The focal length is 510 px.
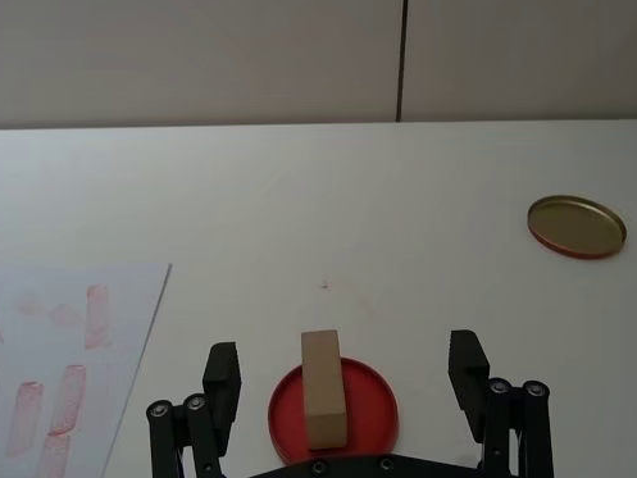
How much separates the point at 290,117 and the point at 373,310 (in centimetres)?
24.0

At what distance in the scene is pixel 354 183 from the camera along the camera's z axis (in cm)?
40.4

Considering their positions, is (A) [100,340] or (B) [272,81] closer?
(A) [100,340]

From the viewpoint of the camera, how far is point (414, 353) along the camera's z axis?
0.29 m

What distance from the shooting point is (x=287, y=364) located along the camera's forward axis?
28.9 cm

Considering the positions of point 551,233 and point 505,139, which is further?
point 505,139

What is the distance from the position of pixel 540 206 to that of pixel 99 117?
1.334ft

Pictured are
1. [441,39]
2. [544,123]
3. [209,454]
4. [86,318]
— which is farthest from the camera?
[544,123]

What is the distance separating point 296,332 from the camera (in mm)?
304

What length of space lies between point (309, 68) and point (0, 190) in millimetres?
279

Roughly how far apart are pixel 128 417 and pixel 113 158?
25.6cm

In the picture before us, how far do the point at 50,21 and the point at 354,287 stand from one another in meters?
0.35

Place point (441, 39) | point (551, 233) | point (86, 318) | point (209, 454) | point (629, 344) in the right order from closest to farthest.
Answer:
point (209, 454) → point (629, 344) → point (86, 318) → point (551, 233) → point (441, 39)

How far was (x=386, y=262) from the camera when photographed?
343 mm

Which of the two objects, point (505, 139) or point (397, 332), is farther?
point (505, 139)

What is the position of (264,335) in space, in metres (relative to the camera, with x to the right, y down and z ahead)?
(-0.032, 0.057, 0.303)

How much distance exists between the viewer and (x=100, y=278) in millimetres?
340

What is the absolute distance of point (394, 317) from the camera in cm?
31.0

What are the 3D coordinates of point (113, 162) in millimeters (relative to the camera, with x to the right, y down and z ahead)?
(-179, -67, 441)

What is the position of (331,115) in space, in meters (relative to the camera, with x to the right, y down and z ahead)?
(0.012, -0.117, 0.478)

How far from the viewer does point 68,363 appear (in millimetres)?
294

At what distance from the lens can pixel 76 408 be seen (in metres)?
0.27

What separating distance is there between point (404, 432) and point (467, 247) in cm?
14.3
